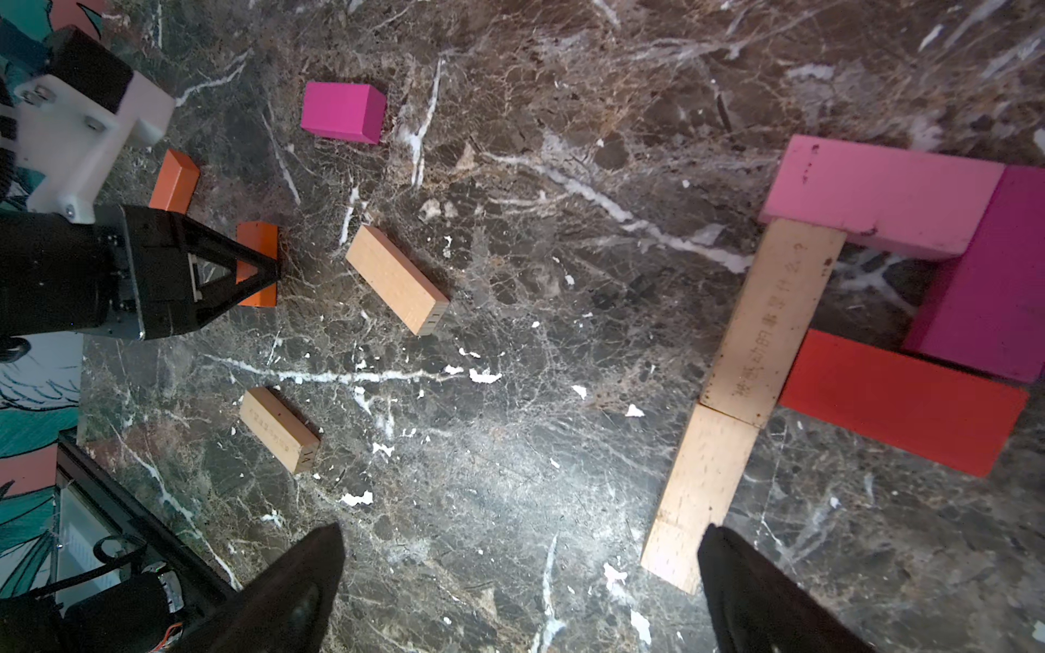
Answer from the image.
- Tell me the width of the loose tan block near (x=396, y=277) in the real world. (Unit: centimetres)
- 2.9 cm
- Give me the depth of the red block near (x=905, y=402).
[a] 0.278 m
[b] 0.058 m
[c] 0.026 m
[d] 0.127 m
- d
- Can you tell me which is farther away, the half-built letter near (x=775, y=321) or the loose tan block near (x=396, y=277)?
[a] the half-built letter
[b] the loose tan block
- b
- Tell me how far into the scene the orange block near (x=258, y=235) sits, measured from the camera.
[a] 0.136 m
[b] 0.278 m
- b
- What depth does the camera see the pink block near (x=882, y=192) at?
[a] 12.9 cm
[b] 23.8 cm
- a
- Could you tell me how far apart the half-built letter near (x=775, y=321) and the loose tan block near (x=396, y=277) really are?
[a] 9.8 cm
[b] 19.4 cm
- b
